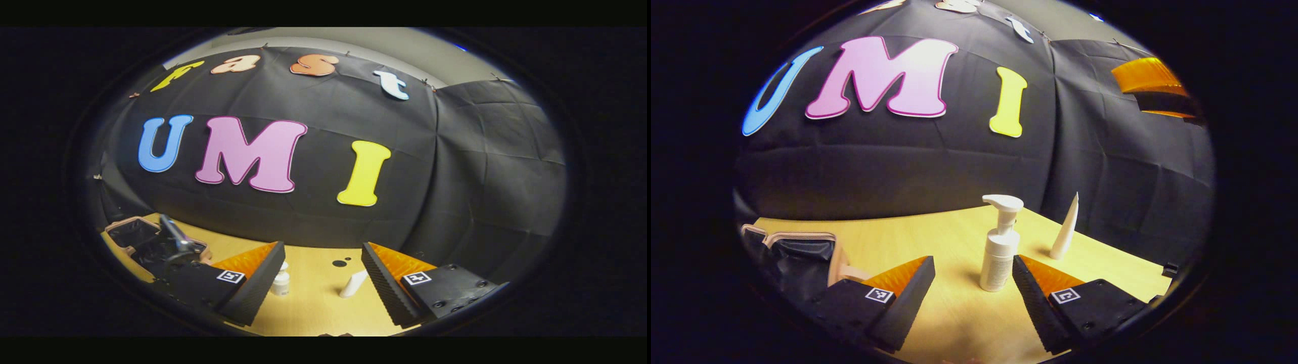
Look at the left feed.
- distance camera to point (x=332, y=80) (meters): 0.387
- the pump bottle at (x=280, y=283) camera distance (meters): 0.285
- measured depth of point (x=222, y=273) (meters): 0.064
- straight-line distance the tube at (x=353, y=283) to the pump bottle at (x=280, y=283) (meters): 0.181
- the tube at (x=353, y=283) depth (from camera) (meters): 0.320
